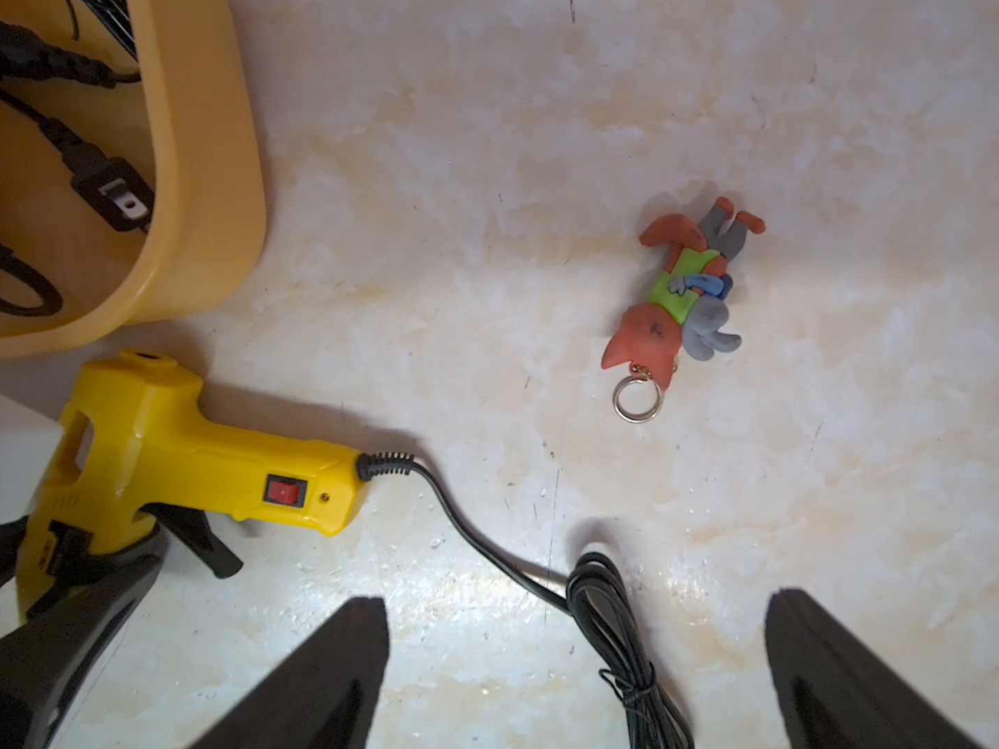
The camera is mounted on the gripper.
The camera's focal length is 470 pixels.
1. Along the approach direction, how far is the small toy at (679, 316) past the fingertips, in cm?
11.4 cm.
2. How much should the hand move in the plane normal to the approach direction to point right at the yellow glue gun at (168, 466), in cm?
Left by 15.8 cm, down by 2.5 cm.
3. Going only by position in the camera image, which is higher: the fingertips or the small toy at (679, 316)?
The small toy at (679, 316).
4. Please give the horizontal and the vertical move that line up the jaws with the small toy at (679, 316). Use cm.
Right by 4.3 cm, up by 2.1 cm.
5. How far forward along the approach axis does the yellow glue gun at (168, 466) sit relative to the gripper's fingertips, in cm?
8.2 cm.
